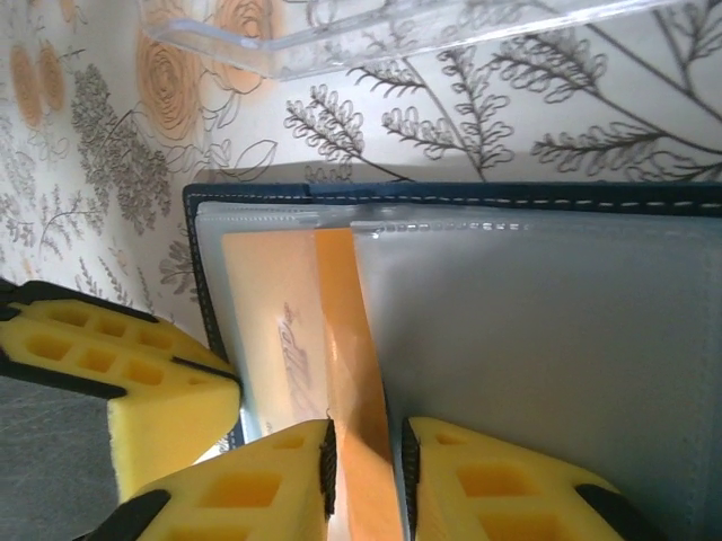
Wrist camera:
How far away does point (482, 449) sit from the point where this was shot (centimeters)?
7.4

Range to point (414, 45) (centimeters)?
8.1

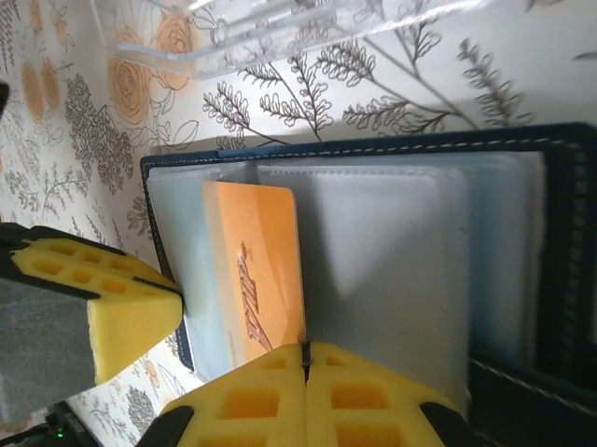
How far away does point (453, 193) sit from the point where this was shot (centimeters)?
6.8

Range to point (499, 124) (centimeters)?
7.2

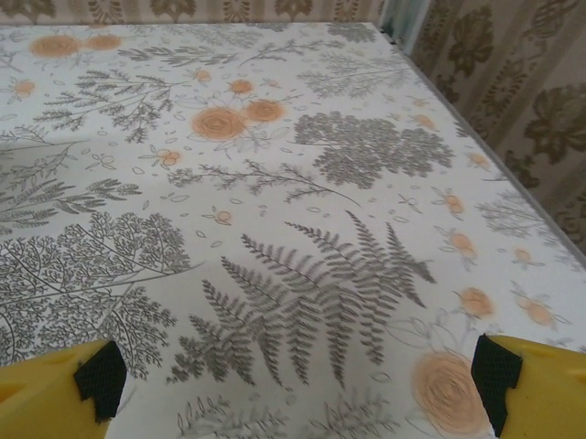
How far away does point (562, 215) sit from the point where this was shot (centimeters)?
31.7

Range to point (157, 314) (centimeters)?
18.3

